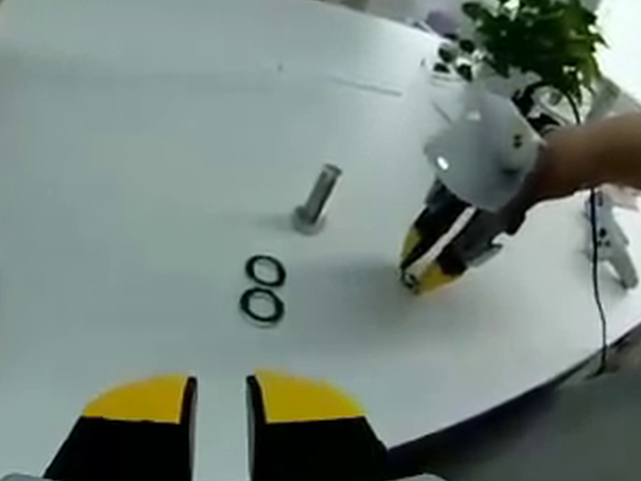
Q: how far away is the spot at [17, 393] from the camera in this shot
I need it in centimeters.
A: About 21.5 centimetres.
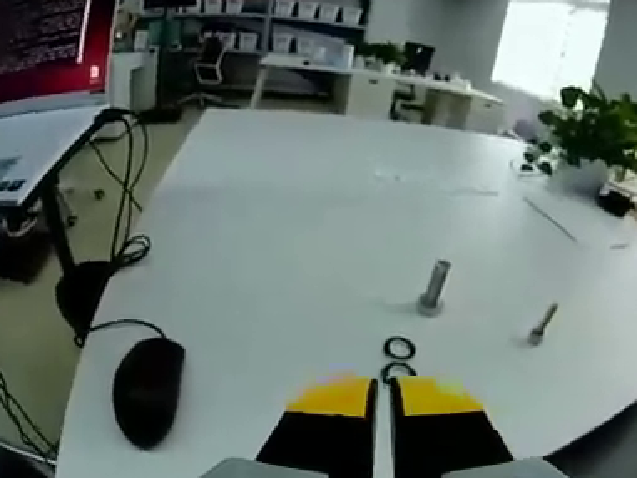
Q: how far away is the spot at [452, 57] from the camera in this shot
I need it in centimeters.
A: About 482.7 centimetres.
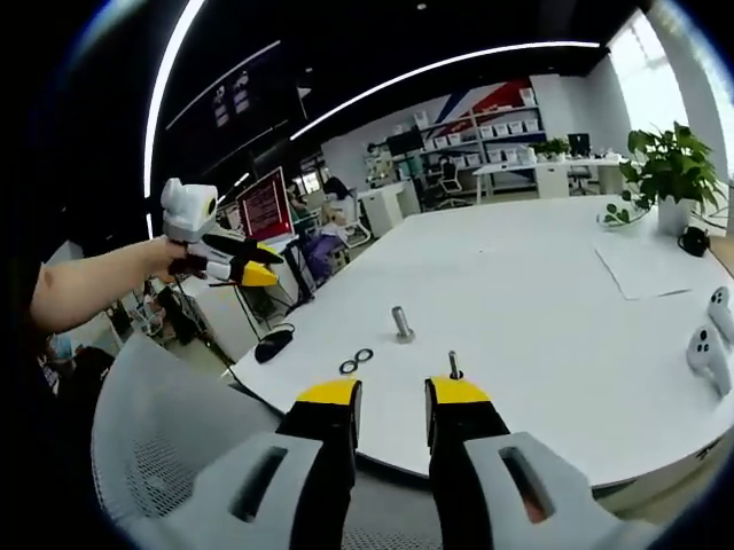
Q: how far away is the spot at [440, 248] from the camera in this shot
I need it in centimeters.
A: About 77.4 centimetres.
